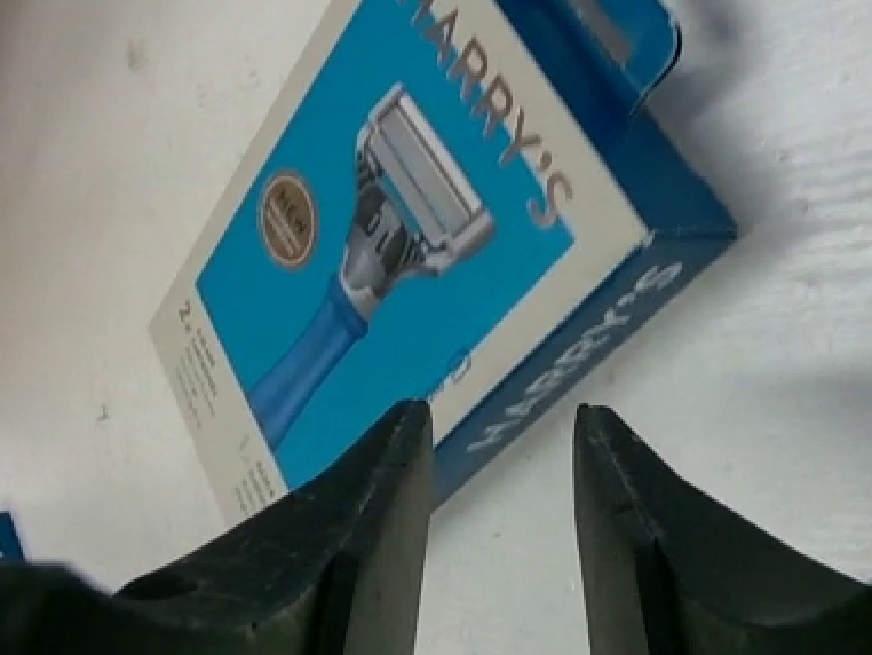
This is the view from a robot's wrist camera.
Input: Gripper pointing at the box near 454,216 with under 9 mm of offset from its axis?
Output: No
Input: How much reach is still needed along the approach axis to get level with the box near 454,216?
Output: 6.5 cm
